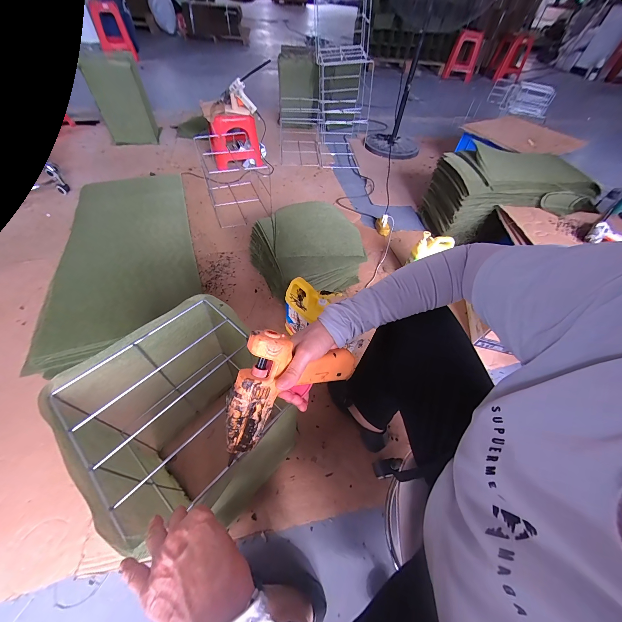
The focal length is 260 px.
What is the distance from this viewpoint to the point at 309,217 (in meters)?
1.025

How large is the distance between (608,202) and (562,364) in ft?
6.610

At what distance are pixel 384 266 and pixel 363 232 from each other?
26.1 centimetres

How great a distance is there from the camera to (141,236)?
1193mm

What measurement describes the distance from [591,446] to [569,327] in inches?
3.69

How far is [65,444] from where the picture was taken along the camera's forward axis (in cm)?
34.7

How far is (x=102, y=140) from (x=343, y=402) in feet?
7.378

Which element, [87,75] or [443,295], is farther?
[87,75]

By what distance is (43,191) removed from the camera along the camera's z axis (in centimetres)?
136.2

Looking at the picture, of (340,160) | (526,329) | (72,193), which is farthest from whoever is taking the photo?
(340,160)

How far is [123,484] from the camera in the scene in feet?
1.293

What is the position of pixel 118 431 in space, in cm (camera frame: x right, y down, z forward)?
(-39.4, 24.7, 53.8)

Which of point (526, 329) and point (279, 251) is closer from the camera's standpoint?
point (526, 329)

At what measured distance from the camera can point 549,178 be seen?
1122 millimetres

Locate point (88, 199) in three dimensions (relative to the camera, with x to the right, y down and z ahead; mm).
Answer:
(-1081, -539, 1276)

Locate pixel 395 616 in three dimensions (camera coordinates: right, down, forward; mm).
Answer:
(109, 395, 340)

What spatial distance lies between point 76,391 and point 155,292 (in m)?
0.607

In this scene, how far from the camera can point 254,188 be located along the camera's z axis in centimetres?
153.6

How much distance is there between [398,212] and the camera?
147.9 cm

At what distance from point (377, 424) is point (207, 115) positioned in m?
1.773

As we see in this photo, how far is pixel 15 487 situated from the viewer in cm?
65.0

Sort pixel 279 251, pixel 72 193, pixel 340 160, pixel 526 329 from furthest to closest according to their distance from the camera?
pixel 340 160 → pixel 72 193 → pixel 279 251 → pixel 526 329

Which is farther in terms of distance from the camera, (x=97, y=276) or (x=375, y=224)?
(x=375, y=224)
